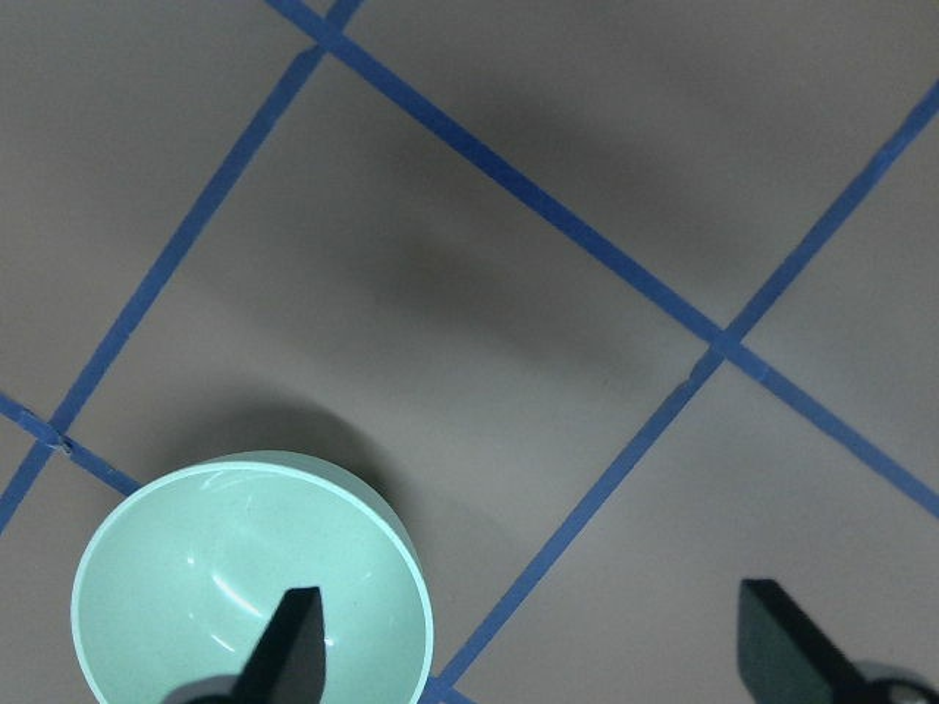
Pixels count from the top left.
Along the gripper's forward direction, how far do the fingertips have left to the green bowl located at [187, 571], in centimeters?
The green bowl located at [187, 571]: 15.8 cm.
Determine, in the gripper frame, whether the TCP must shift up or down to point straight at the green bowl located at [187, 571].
Shift down.
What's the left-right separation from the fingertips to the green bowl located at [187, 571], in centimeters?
Probably 15.1 cm left.
